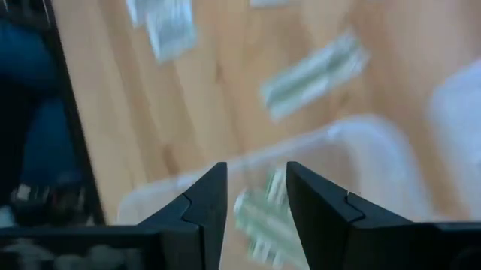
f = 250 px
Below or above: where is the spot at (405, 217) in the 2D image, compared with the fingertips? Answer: below
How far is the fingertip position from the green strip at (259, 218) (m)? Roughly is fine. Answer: 0.13
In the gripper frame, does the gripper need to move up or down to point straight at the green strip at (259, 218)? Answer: down
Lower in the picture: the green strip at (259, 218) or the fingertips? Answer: the green strip at (259, 218)
